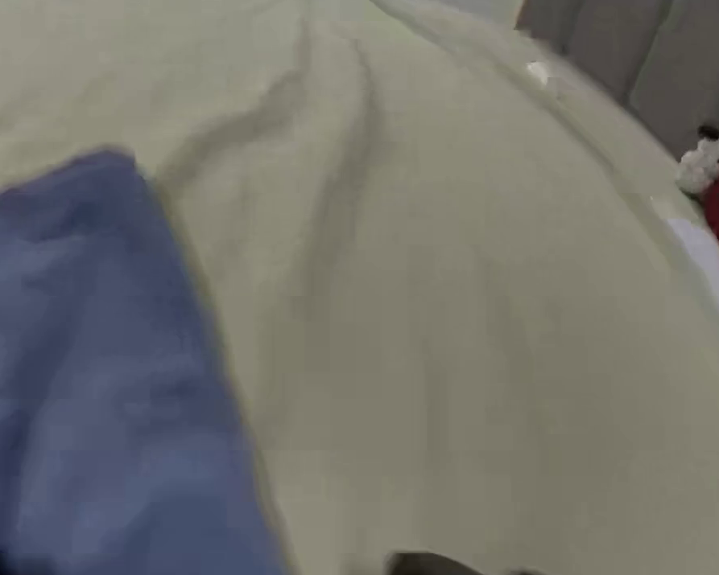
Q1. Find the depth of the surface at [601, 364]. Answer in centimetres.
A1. around 19.2cm

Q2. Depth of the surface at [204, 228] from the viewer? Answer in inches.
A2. around 6.1in

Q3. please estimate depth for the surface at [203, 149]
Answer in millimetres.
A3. around 190mm

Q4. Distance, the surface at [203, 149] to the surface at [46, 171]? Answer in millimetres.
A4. around 69mm

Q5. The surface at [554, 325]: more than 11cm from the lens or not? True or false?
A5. true

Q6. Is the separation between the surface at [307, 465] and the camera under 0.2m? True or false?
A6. true

